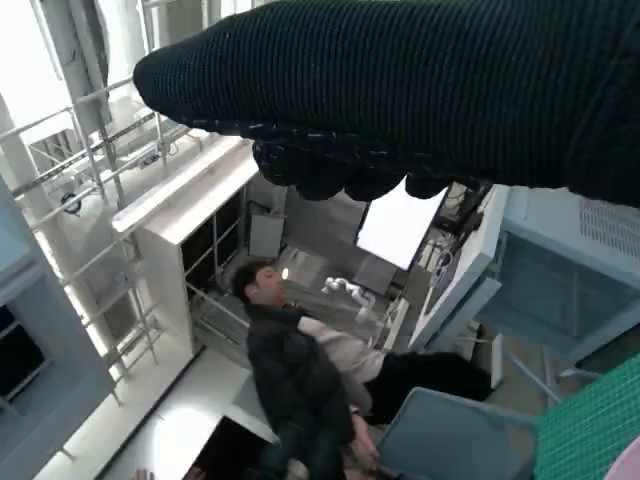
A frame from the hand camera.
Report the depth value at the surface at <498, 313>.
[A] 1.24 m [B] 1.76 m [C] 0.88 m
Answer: [C]
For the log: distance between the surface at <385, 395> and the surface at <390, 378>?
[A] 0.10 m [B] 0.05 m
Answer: [B]
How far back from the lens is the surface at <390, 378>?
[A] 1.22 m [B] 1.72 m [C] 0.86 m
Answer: [A]
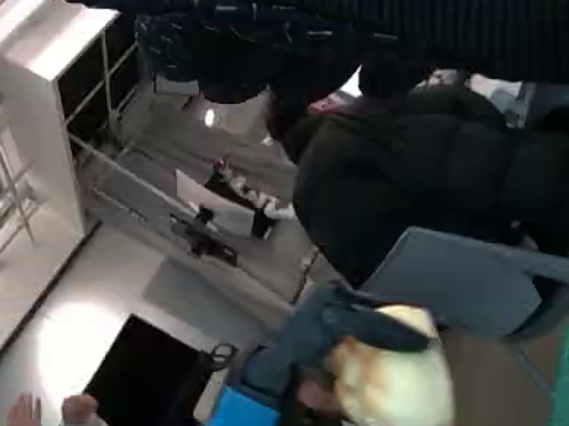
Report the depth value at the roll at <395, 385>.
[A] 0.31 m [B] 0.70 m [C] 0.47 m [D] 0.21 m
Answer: [A]
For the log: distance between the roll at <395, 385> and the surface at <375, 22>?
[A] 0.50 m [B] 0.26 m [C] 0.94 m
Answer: [B]
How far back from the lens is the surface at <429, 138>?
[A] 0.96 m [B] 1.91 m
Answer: [A]
